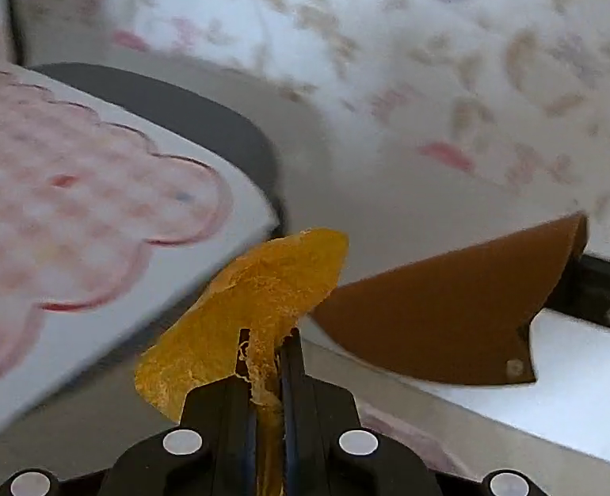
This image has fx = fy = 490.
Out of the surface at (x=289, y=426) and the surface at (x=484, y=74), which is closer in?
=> The surface at (x=289, y=426) is nearer.
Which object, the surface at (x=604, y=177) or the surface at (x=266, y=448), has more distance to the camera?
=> the surface at (x=604, y=177)
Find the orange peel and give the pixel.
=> (x=254, y=312)
